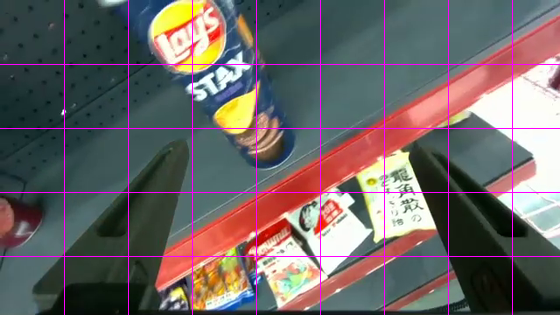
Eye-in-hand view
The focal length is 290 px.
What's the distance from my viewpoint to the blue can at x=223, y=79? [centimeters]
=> 21.7 cm
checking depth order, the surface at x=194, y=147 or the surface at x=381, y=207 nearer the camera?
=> the surface at x=194, y=147
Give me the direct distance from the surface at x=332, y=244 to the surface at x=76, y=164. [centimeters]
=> 51.6 cm
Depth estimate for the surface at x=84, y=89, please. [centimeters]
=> 45.8 cm
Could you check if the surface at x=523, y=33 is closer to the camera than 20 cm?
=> no
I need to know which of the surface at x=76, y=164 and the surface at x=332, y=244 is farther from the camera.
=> the surface at x=332, y=244
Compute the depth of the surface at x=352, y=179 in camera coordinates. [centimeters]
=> 72.2 cm
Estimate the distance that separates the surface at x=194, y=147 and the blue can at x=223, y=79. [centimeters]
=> 18.7 cm
